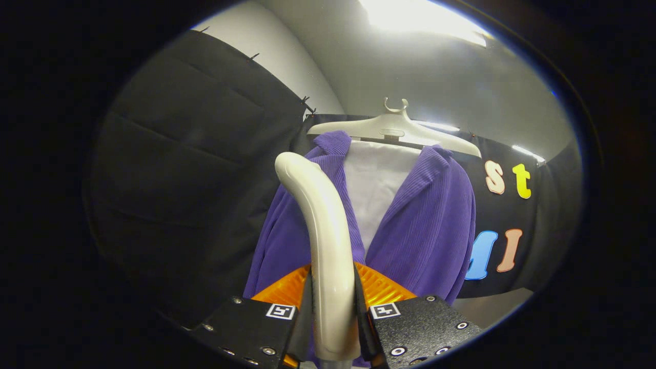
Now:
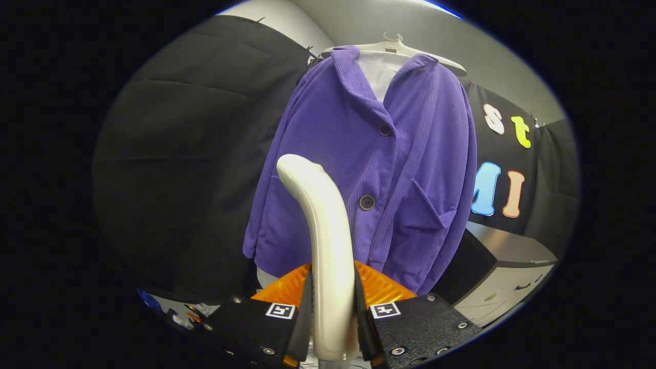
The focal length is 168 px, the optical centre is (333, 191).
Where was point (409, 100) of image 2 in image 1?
[400, 247]
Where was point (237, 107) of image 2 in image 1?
[225, 175]
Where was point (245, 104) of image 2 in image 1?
[234, 173]
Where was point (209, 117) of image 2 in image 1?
[197, 185]
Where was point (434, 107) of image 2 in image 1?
[428, 259]
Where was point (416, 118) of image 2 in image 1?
[403, 271]
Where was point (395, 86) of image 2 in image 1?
[388, 225]
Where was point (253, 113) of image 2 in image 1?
[243, 182]
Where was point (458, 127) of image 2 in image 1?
[451, 269]
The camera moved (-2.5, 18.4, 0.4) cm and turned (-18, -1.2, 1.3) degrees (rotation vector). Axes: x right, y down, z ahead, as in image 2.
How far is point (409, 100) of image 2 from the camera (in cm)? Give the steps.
In image 1: (400, 247)
Lens distortion: too large to triangulate
Depth ≈ 21.0 cm
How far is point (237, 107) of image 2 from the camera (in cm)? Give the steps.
In image 1: (225, 175)
Lens distortion: too large to triangulate
Depth ≈ 59.3 cm
